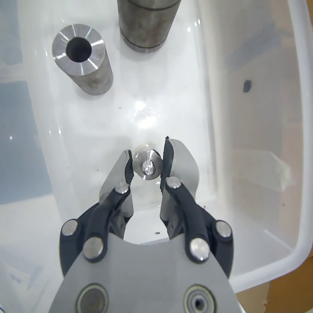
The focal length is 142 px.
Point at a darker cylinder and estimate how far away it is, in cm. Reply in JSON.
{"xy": [145, 24], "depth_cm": 10.8}
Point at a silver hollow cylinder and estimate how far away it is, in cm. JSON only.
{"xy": [81, 58], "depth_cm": 10.8}
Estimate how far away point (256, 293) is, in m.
0.181
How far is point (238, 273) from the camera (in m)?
0.092
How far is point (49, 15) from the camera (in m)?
0.135
